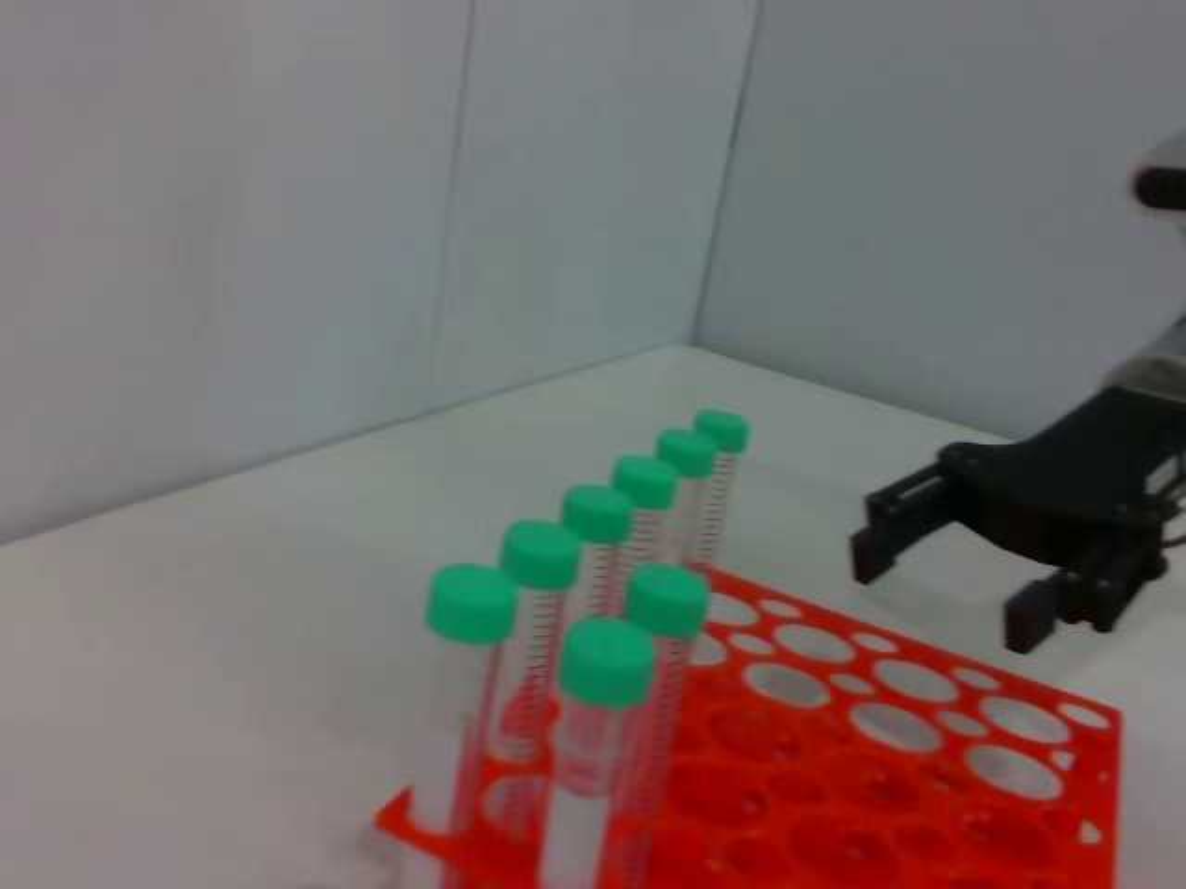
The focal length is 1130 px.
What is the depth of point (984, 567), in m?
0.645
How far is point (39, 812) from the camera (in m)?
0.340
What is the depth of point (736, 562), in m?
0.593
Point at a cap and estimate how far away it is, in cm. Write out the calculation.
Location: (606, 662)
Opposite edges: (561, 656), (653, 669)
Apparent size = √((653 − 561)² + (669 − 656)²) = 93 px
Physical size ≈ 2.1 cm
Distance from the camera = focal length × physical size / apparent size = 1130 × 2.1 / 93 = 25.5 cm
